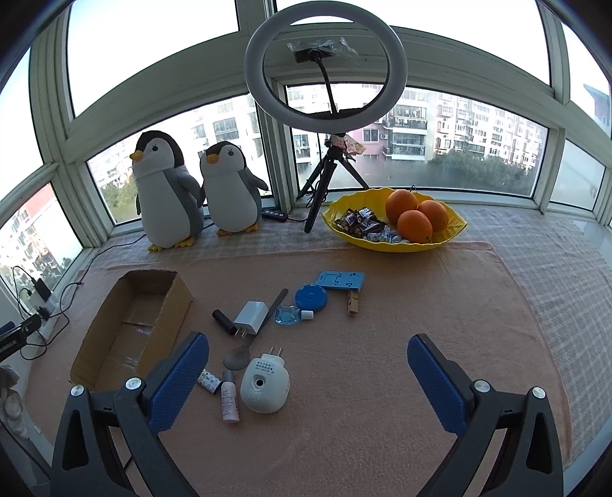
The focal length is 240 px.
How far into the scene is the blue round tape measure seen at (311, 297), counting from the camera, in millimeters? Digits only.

364

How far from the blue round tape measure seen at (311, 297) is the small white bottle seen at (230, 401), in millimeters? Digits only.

195

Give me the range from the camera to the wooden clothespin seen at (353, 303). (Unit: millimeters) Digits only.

348

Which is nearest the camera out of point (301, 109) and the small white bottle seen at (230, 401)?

small white bottle seen at (230, 401)

